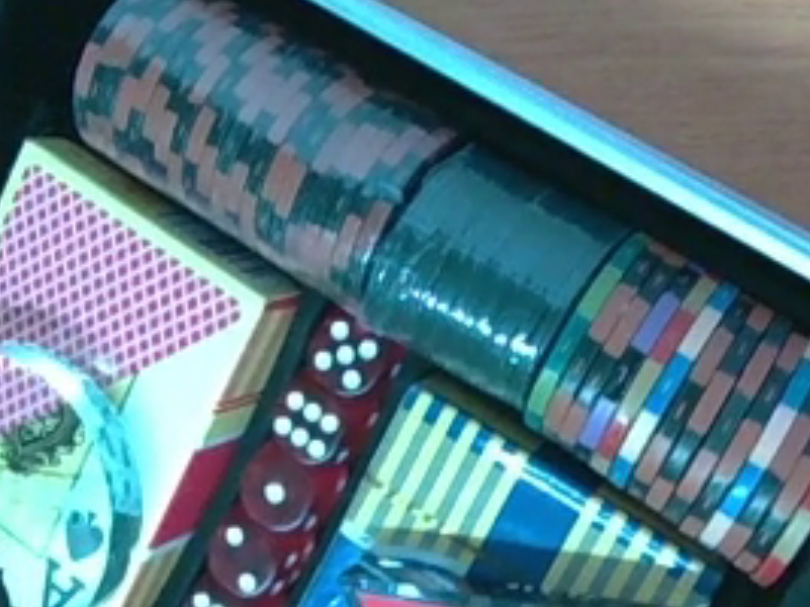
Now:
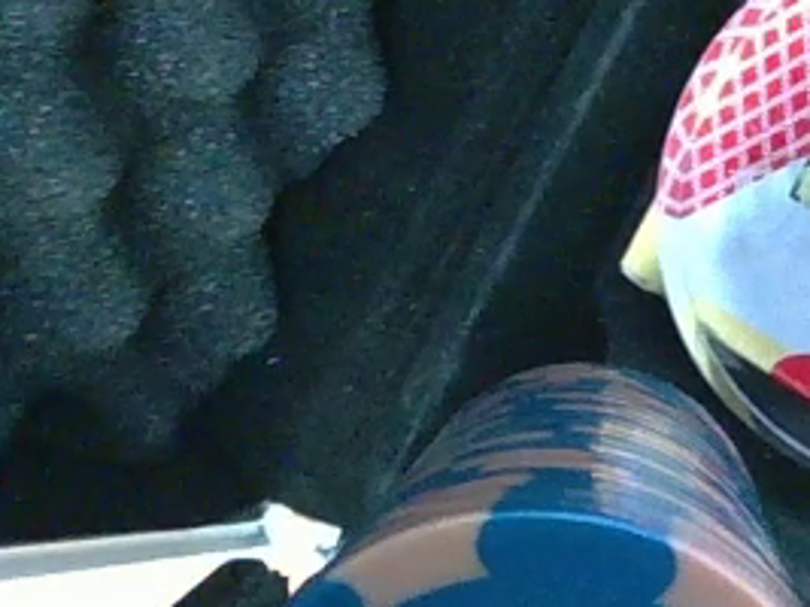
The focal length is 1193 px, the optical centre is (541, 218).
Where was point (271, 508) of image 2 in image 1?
out of view
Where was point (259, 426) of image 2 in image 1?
out of view
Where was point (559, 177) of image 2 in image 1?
out of view
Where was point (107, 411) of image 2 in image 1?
out of view
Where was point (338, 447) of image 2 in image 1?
out of view
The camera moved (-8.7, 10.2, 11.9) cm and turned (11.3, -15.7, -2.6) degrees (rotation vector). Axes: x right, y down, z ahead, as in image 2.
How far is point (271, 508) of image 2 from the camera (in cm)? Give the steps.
Match in image 1: out of view, so can't triangulate
Depth: about 16.0 cm
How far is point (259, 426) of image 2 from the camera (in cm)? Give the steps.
Match in image 1: out of view, so can't triangulate
Depth: about 16.0 cm
